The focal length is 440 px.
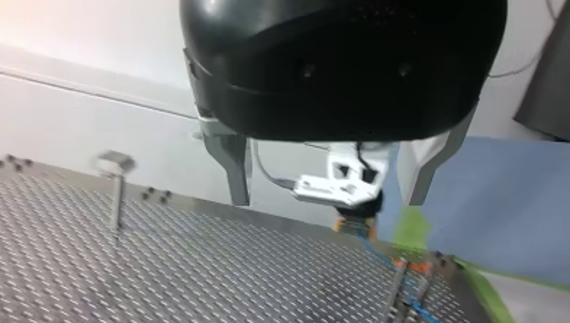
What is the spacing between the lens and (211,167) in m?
1.249

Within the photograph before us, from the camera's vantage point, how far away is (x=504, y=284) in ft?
2.469

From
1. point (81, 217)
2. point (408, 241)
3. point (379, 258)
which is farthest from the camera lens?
point (408, 241)

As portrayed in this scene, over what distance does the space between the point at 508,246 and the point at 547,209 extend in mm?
167

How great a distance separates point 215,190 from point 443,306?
77.2cm

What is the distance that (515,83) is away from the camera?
1.327 m

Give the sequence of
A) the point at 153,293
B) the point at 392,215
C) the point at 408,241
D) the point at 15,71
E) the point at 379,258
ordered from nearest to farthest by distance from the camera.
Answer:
the point at 153,293, the point at 379,258, the point at 408,241, the point at 392,215, the point at 15,71

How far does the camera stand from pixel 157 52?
1412 mm

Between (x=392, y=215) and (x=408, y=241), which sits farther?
(x=392, y=215)

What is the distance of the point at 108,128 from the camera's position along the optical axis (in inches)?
48.23

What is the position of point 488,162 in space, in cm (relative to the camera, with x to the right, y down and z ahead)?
(53.6, 0.4, 116.1)

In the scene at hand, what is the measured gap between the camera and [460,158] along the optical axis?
3.862ft

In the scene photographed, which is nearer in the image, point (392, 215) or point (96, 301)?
point (96, 301)

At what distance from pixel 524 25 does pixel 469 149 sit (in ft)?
1.341

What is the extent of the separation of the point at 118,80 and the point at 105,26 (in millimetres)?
186

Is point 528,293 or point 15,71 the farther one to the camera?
point 15,71

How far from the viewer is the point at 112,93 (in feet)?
3.982

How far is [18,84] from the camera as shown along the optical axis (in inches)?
46.91

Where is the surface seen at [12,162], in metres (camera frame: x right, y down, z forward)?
(-0.463, 0.003, 0.760)

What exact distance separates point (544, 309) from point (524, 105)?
80.2cm

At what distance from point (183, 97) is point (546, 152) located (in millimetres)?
1032

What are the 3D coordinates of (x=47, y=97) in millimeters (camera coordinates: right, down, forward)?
(-635, -170, 1202)

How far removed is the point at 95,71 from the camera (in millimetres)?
1386
